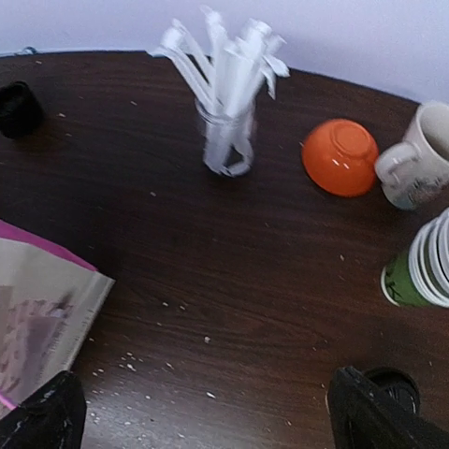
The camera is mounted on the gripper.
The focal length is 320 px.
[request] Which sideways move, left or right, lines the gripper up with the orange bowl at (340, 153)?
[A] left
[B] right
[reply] B
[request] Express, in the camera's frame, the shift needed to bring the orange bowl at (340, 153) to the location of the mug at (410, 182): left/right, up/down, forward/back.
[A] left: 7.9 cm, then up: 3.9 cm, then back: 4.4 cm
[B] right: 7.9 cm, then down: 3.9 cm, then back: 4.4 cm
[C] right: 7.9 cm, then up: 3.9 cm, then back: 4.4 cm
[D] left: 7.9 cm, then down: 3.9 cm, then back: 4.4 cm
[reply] B
